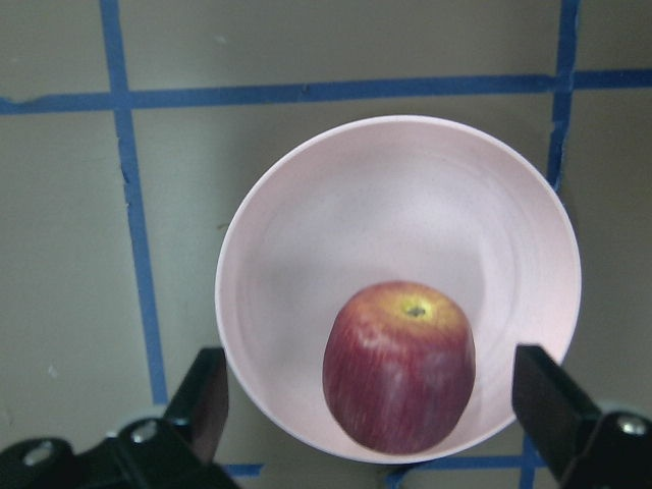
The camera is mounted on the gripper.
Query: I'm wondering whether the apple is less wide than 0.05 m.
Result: No.
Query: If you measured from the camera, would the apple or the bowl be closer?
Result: The apple.
